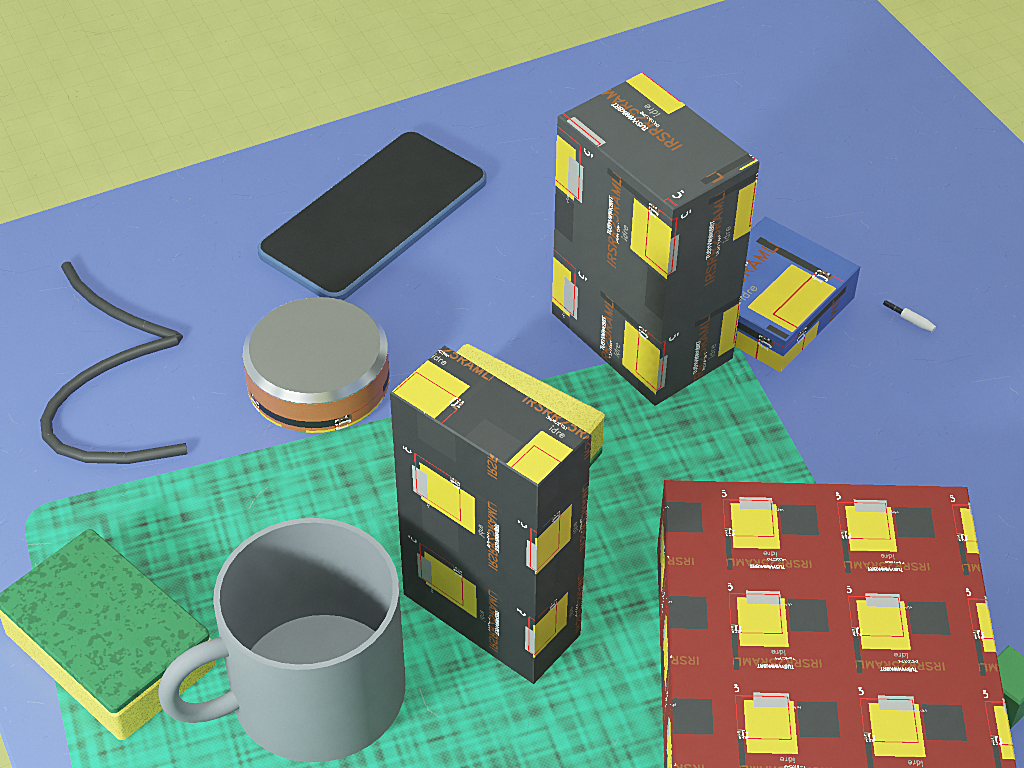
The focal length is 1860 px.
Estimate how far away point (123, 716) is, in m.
0.936
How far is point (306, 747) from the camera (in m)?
0.932
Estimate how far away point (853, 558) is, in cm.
95.2
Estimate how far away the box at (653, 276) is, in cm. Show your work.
True size ≈ 18.6 cm
Edges: (650, 401), (660, 86)
Apparent size = sqrt((660 - 650)^2 + (401 - 86)^2) = 315 px
Depth = focal length * true size / apparent size = 1860 * 18.6 / 315 = 109.8 cm
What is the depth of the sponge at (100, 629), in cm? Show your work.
True size ≈ 6.9 cm
Edges: (55, 678), (148, 579)
Apparent size = sqrt((148 - 55)^2 + (678 - 579)^2) = 136 px
Depth = focal length * true size / apparent size = 1860 * 6.9 / 136 = 94.4 cm
